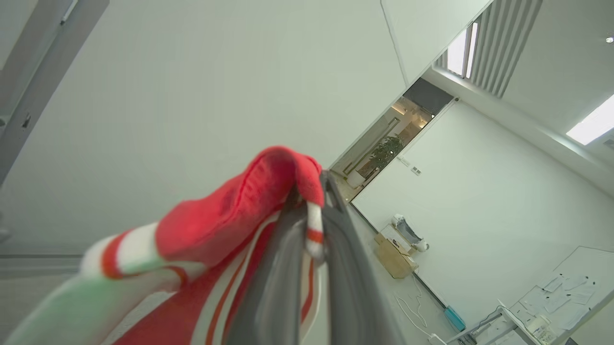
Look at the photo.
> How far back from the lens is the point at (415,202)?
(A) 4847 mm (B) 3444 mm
(B) 3444 mm
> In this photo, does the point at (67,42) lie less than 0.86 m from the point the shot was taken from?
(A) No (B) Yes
(B) Yes
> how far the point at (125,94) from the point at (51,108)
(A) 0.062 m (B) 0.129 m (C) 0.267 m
(B) 0.129 m
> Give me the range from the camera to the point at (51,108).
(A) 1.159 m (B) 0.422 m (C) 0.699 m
(B) 0.422 m
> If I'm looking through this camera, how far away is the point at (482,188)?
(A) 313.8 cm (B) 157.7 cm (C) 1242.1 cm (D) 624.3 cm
(A) 313.8 cm
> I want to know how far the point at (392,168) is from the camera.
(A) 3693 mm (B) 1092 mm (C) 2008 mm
(A) 3693 mm
